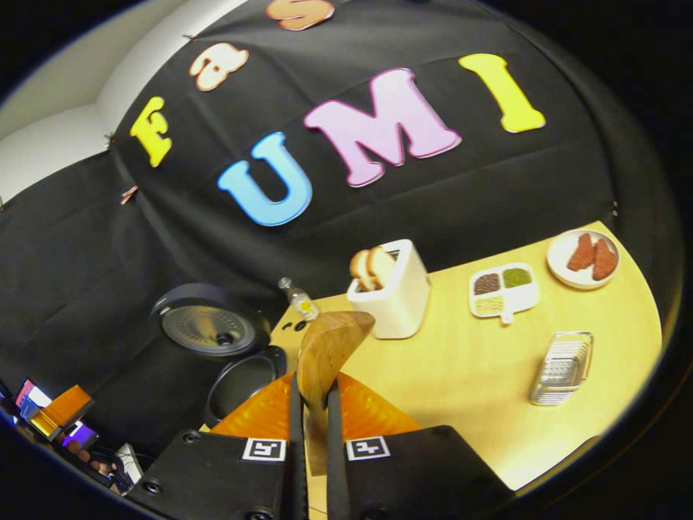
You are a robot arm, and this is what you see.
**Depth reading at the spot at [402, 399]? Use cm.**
About 40.5 cm.

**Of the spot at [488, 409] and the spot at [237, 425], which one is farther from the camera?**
I think the spot at [488, 409].

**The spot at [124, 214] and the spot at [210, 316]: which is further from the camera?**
I think the spot at [124, 214].

